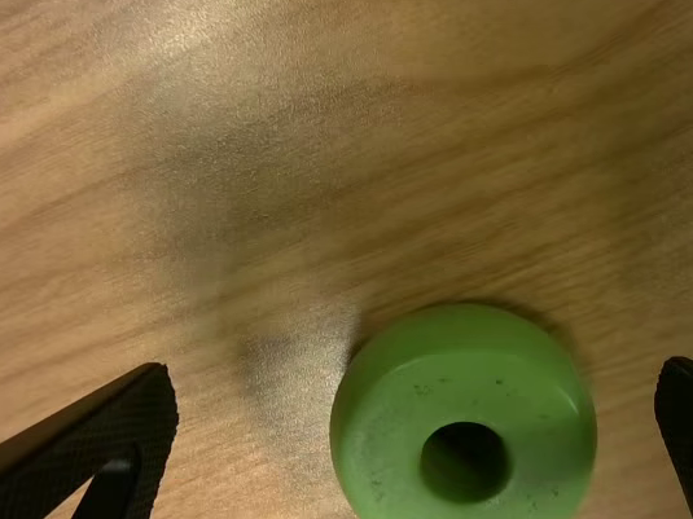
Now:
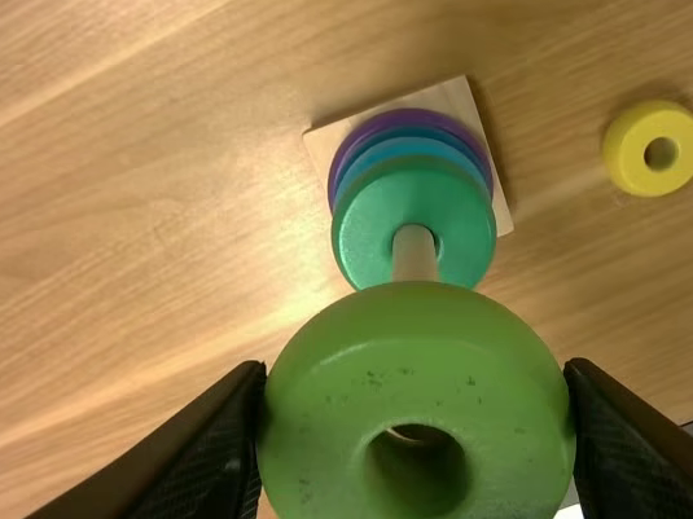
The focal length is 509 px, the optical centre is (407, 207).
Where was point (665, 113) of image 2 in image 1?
out of view
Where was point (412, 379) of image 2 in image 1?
moved
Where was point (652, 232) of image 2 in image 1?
out of view
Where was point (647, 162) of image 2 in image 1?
out of view
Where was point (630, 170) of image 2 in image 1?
out of view
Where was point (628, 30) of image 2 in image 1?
out of view
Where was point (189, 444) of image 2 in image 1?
on the gripper
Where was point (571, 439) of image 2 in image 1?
on the gripper
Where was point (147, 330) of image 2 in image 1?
out of view
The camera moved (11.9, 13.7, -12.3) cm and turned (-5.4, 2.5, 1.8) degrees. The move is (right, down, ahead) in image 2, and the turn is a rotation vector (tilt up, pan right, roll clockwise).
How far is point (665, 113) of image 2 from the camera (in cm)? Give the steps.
Same point in image 1: out of view, so can't triangulate
Depth ≈ 24.4 cm
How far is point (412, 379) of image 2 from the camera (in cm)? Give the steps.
Same point in image 1: it moved, so can't triangulate
Depth ≈ 6.9 cm
